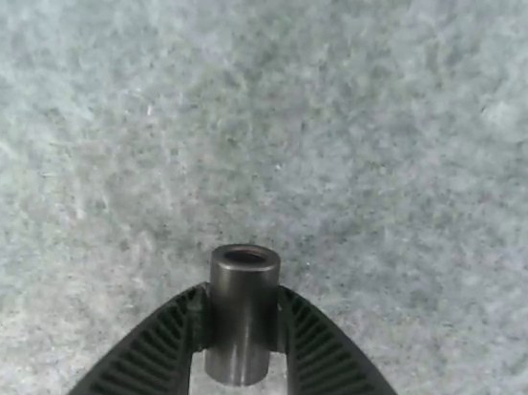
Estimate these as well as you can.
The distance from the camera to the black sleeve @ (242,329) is 113 millimeters.
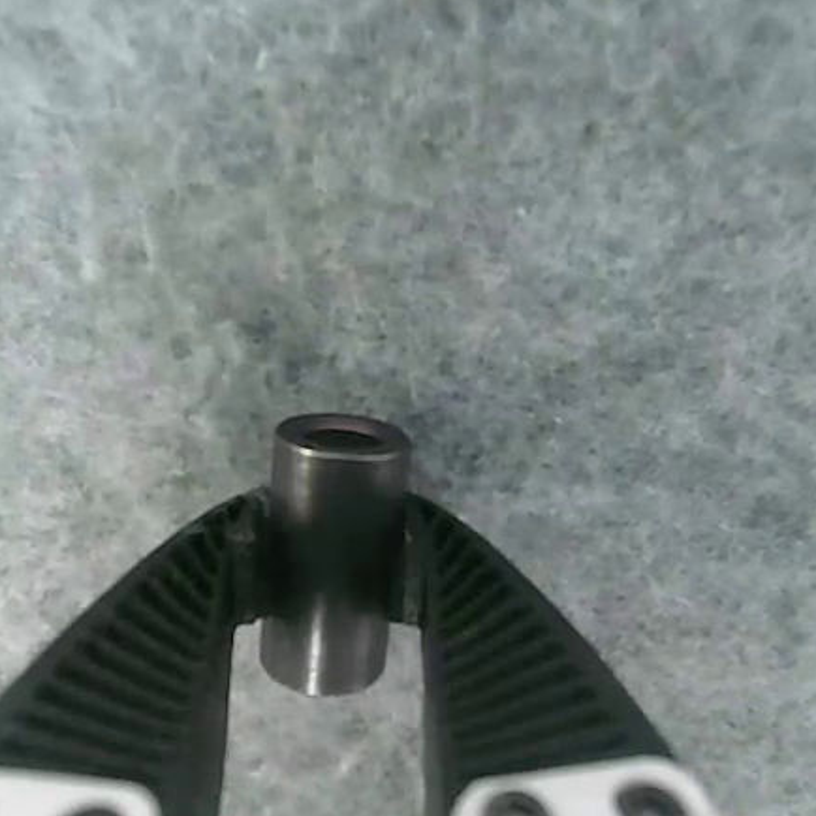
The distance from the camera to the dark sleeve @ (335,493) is 107 millimeters.
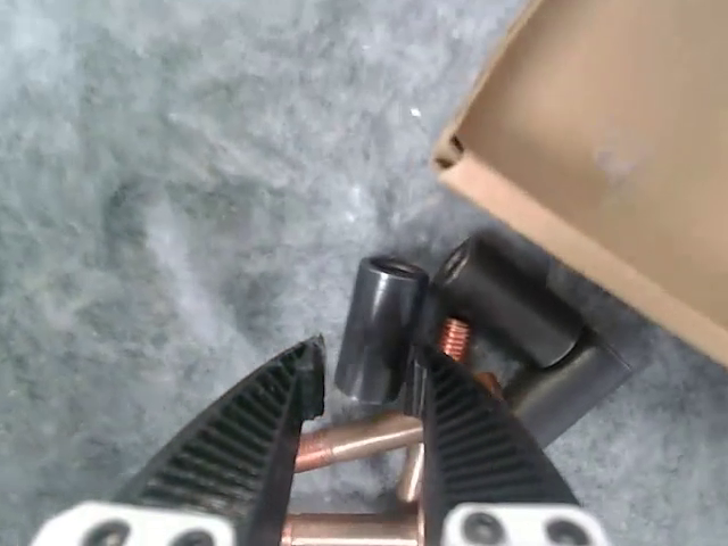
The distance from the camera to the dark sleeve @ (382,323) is 124 millimeters.
